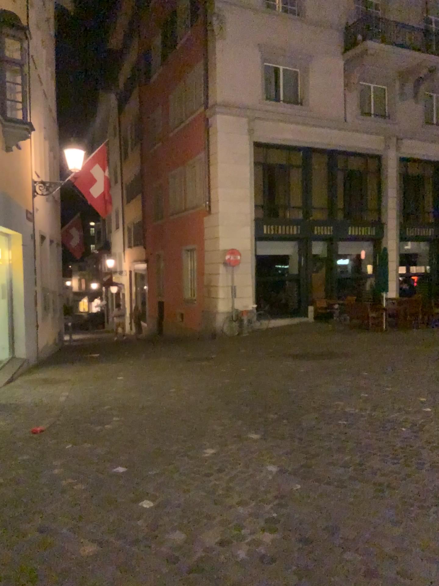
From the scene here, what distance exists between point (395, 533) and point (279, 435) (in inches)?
71.8

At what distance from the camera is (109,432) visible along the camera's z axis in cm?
477

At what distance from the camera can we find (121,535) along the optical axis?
2879 mm

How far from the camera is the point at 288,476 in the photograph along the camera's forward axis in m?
3.65

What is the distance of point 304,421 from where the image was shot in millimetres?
4973

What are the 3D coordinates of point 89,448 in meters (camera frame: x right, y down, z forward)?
(-1.14, 1.43, 4.32)

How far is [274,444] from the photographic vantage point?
4352 millimetres

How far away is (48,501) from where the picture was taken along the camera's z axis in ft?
11.0

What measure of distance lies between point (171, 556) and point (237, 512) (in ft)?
1.94

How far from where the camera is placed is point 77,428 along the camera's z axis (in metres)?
4.92

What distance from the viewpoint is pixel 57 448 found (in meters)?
4.34

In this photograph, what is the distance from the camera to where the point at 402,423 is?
4.79 metres

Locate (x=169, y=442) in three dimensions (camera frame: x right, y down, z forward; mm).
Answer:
(-453, 1421, 4480)

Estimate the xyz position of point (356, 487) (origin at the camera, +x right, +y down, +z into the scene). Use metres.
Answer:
(0.97, 1.41, 3.43)
